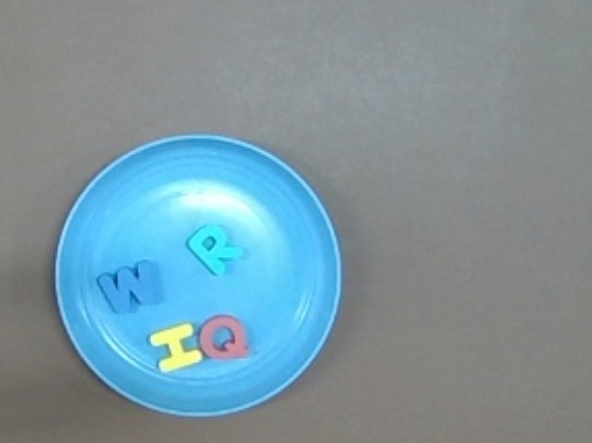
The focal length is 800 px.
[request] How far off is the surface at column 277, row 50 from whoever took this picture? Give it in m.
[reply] 0.566 m
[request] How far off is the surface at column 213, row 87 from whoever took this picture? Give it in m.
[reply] 0.562 m
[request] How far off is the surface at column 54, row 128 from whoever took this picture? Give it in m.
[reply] 0.550 m
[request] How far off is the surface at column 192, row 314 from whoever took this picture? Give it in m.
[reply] 0.568 m
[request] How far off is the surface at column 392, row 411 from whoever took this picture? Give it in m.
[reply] 0.594 m
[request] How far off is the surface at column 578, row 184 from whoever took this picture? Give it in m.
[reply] 0.599 m
